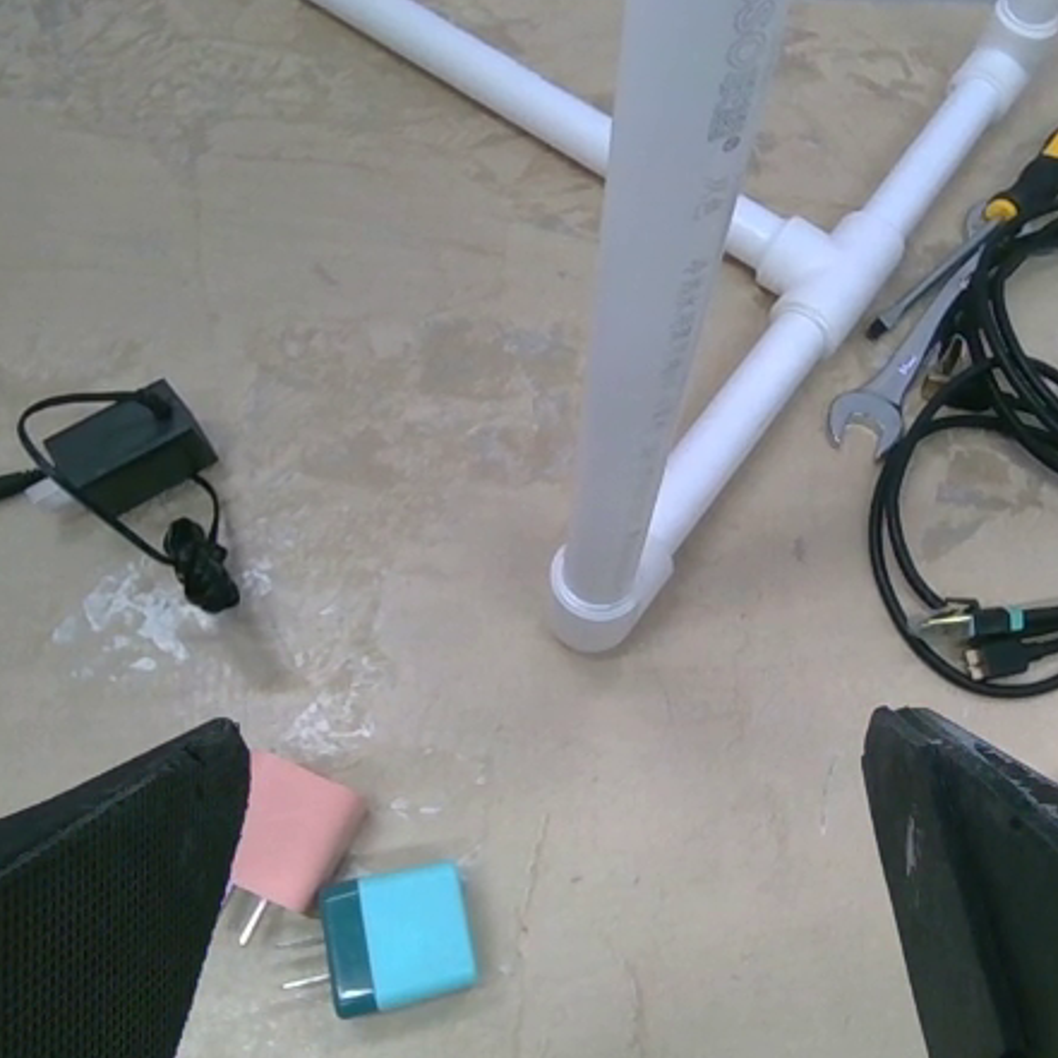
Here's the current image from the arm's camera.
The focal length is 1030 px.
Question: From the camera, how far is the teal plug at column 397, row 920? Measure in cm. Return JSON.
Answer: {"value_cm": 33}

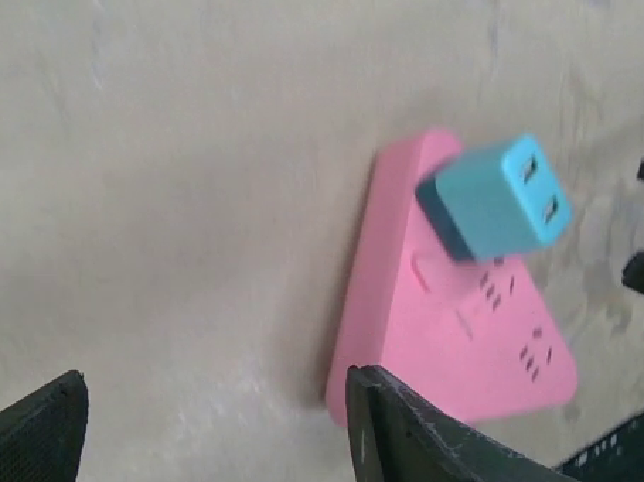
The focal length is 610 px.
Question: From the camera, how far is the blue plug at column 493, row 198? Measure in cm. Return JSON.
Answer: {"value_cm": 23}

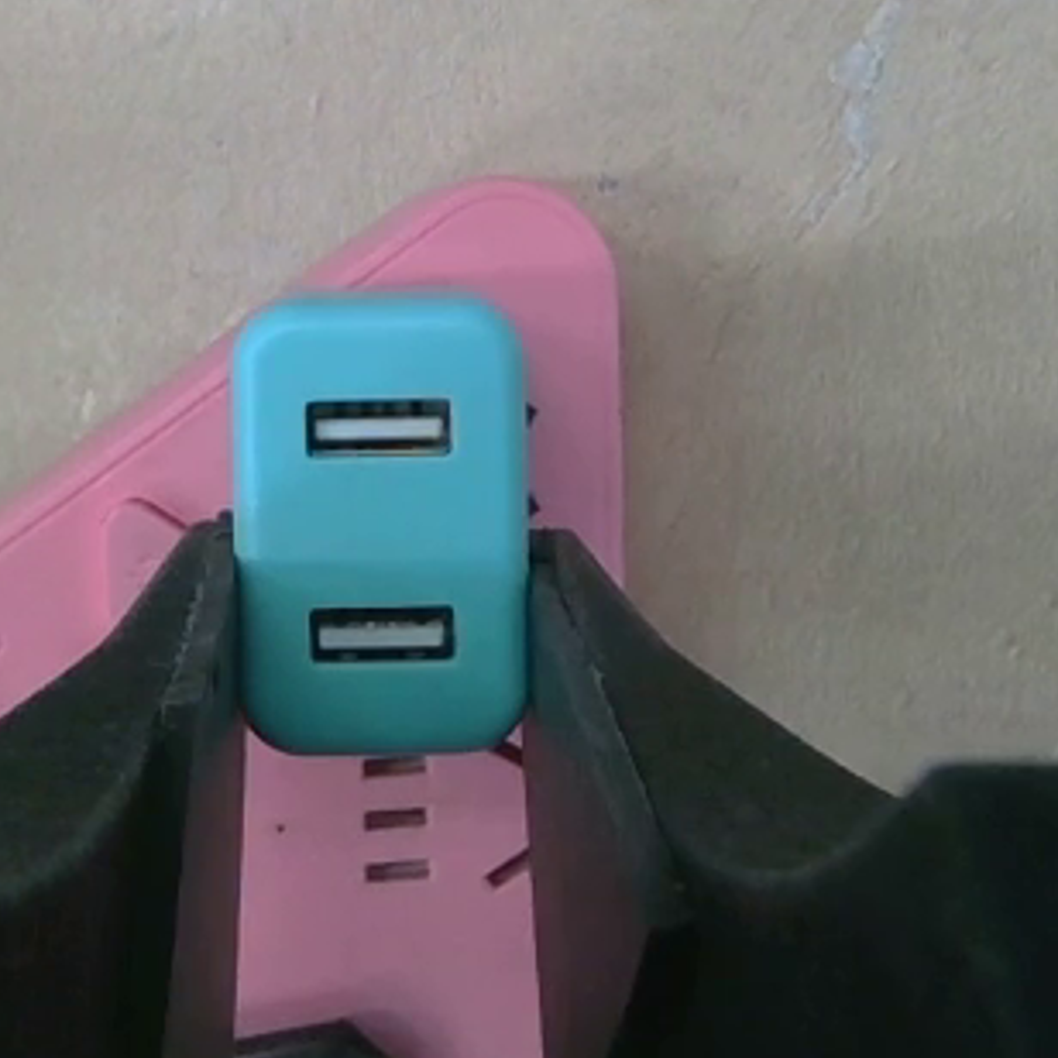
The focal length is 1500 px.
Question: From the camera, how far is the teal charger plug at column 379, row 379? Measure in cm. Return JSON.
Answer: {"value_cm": 13}

